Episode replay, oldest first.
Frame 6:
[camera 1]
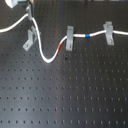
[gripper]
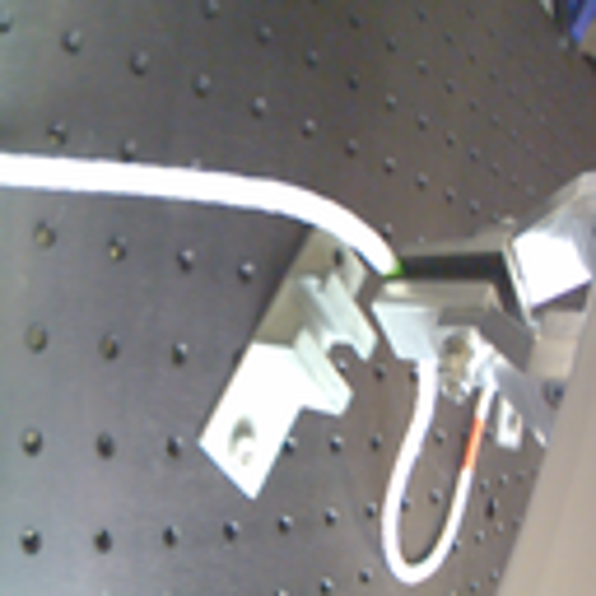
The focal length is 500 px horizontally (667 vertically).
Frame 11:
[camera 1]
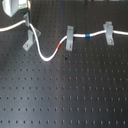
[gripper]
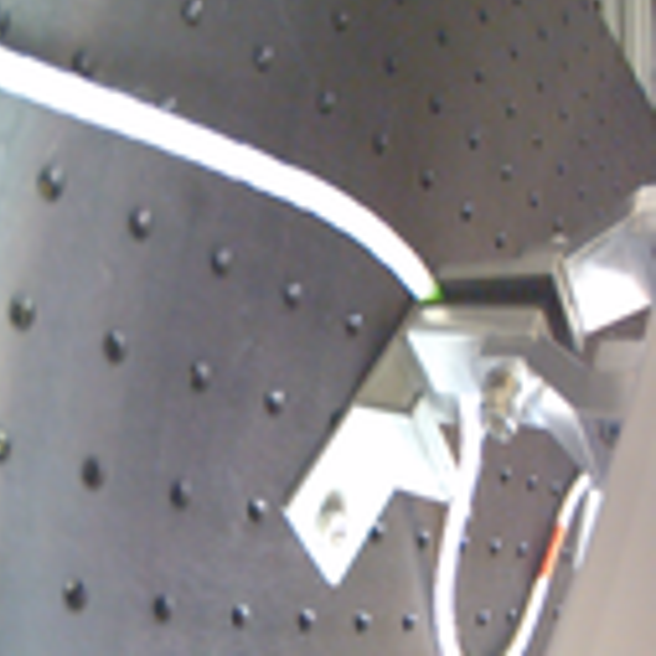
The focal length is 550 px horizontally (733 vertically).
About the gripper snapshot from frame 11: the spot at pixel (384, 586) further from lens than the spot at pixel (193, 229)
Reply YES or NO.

YES

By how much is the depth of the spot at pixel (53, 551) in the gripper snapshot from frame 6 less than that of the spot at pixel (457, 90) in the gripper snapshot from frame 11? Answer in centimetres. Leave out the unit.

7.5

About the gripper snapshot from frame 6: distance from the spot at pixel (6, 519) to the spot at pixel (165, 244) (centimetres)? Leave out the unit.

8.6

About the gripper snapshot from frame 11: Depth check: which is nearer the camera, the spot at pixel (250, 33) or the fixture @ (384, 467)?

spot at pixel (250, 33)

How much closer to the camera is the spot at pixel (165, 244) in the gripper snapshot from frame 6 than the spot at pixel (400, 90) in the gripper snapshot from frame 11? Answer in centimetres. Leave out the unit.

2.8

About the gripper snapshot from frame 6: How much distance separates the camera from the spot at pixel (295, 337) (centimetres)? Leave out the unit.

16.5

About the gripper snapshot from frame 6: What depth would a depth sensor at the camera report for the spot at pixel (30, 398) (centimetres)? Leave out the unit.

13.9

